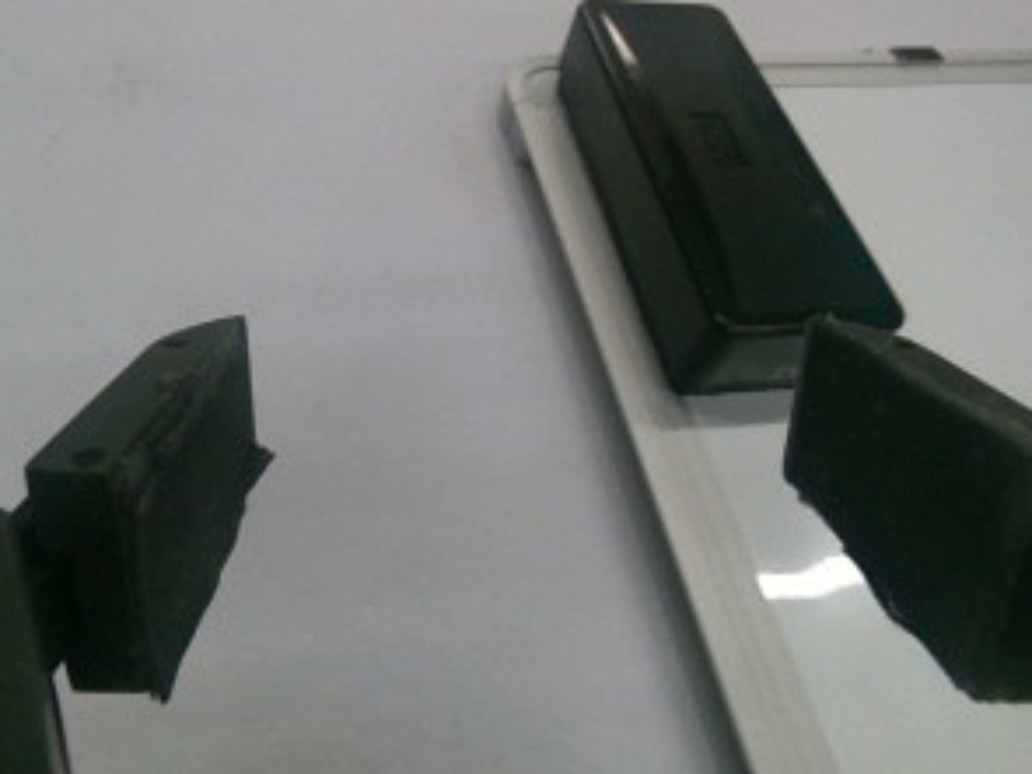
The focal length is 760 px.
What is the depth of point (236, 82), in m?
0.25
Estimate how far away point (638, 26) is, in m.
0.22
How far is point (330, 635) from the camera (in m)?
0.15
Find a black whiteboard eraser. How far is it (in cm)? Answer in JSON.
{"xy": [746, 257], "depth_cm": 17.5}
